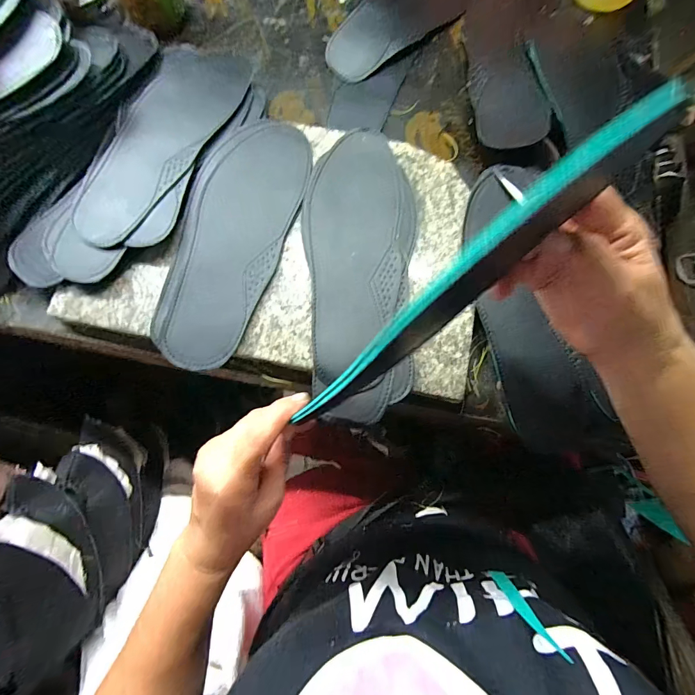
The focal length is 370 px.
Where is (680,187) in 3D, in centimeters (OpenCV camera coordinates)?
(85.0, -40.7, 93.4)

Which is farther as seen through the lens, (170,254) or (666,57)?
(666,57)

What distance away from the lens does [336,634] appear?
23.7cm

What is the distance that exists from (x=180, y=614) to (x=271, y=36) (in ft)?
2.078

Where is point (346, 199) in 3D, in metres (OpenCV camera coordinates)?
(-0.001, -0.151, 0.374)

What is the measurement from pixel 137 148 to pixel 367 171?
23.9cm

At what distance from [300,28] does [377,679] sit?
0.672 meters

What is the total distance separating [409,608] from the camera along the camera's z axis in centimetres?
26.5

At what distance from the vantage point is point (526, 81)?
1.372 feet

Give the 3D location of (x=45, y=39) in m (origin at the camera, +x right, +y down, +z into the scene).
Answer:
(-0.285, -0.290, 0.345)

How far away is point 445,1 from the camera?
482mm

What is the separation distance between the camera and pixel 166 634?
259 millimetres

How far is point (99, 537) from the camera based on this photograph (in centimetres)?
45.8

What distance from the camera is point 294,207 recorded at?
37.6 centimetres

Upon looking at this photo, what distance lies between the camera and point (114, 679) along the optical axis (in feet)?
0.857

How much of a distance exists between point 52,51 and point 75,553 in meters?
0.536

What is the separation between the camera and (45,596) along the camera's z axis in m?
0.420

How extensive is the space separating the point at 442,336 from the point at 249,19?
49.0 centimetres

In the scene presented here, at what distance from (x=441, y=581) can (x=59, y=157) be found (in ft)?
1.779

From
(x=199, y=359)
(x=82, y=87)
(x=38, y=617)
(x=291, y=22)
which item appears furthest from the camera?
(x=291, y=22)

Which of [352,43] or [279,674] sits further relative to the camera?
[352,43]

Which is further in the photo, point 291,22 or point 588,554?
point 291,22

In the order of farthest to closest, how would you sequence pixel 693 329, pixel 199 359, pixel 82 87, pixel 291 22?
pixel 693 329 > pixel 291 22 > pixel 82 87 > pixel 199 359
